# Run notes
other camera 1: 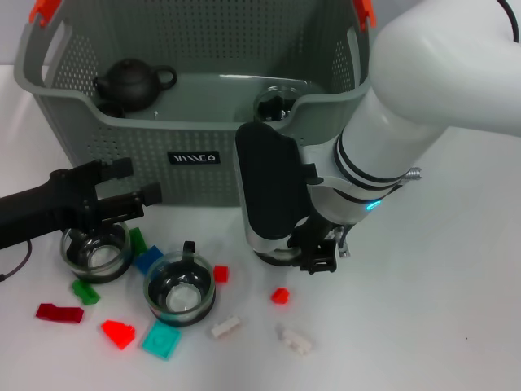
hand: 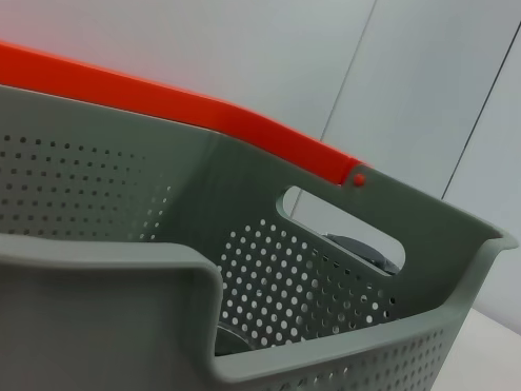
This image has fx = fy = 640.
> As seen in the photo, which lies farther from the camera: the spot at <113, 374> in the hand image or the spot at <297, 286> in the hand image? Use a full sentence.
Depth comparison of the spot at <113, 374> in the hand image and the spot at <297, 286> in the hand image: the farther is the spot at <297, 286> in the hand image.
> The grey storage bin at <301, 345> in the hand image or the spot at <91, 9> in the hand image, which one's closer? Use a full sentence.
Of the spot at <91, 9> in the hand image and the grey storage bin at <301, 345> in the hand image, the shallower in depth is the grey storage bin at <301, 345> in the hand image.
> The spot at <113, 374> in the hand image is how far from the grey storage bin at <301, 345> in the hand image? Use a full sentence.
A string stretched from the grey storage bin at <301, 345> in the hand image to the spot at <113, 374> in the hand image would measure 3 in.
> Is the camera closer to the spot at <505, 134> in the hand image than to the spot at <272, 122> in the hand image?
No
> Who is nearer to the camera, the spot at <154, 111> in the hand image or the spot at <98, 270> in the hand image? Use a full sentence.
Weighing the spot at <154, 111> in the hand image against the spot at <98, 270> in the hand image for camera distance, the nearer is the spot at <98, 270> in the hand image.
